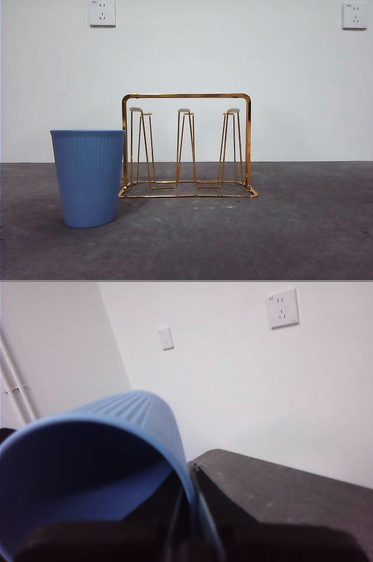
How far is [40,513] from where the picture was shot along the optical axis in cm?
12.1

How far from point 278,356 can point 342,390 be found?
0.635 feet

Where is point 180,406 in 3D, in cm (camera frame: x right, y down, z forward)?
(-5.2, -6.7, 120.2)

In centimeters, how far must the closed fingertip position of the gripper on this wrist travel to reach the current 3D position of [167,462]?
5.4

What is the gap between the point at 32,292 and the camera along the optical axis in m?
1.163

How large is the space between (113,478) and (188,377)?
935 mm

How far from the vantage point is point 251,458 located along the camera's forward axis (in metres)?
0.974

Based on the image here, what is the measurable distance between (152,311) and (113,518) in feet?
3.524

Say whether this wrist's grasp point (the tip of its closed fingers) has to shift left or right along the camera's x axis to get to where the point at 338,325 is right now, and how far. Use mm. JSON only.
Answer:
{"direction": "right", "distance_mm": 344}

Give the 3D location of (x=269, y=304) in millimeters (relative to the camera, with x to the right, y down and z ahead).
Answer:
(211, -312, 710)

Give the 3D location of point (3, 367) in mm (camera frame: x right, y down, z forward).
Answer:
(-827, -239, 1161)

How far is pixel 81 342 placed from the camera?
1.308 metres

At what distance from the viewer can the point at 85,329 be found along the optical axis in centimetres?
130.8

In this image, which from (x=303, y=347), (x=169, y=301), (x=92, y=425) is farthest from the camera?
(x=169, y=301)

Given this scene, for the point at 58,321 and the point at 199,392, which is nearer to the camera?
the point at 199,392

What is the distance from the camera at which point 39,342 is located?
47.75 inches

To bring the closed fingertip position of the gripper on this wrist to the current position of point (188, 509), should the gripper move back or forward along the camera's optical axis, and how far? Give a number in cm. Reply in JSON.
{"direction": "back", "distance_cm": 2.9}

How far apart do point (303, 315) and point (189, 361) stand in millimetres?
477

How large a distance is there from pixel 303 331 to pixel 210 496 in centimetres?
69.6

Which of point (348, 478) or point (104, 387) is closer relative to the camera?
point (348, 478)

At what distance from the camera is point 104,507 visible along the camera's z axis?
0.153 m

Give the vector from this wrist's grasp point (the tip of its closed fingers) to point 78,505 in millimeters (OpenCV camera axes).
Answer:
(-61, 20, 9)

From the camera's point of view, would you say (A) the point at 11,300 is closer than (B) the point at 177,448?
No

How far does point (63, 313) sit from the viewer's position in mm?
1244

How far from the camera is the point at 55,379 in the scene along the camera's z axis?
50.35 inches

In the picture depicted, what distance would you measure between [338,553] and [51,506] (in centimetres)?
12.5

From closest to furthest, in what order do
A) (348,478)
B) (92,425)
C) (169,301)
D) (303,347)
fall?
(92,425), (303,347), (348,478), (169,301)
